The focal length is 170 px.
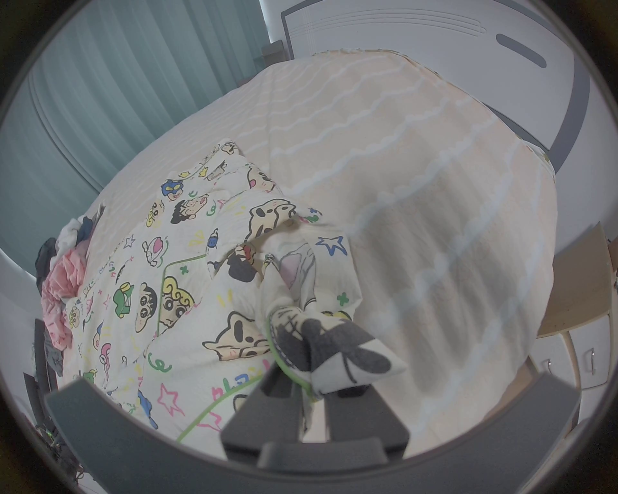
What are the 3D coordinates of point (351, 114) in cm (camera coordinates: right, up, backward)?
(7.3, 22.3, -22.8)

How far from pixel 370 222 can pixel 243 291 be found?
0.382ft

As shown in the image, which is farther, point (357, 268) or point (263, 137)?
point (263, 137)

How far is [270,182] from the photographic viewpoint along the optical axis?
0.559ft

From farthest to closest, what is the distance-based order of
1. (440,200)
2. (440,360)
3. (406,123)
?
(406,123) → (440,200) → (440,360)

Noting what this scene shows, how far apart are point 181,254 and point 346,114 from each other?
1.027 ft

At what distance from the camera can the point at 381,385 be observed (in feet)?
0.280

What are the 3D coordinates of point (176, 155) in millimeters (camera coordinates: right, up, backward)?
(-367, 254, -348)

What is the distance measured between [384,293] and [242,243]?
106mm

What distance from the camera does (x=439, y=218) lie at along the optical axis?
133mm

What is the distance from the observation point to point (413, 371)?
0.280 ft

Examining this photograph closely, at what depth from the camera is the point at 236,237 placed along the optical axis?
0.110 metres

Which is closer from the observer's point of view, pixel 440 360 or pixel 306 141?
pixel 440 360

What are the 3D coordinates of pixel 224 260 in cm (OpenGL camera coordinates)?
(-5.8, -1.0, -10.8)

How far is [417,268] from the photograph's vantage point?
116 mm

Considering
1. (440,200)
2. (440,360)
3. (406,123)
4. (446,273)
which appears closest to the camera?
(440,360)

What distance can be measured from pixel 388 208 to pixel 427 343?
0.383ft

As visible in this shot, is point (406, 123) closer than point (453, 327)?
No

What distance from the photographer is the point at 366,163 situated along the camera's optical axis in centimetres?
17.9

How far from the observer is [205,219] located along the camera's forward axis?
15.9cm

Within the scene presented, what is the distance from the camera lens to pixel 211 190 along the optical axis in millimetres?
175

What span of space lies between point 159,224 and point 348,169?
0.249 m

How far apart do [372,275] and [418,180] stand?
0.125m
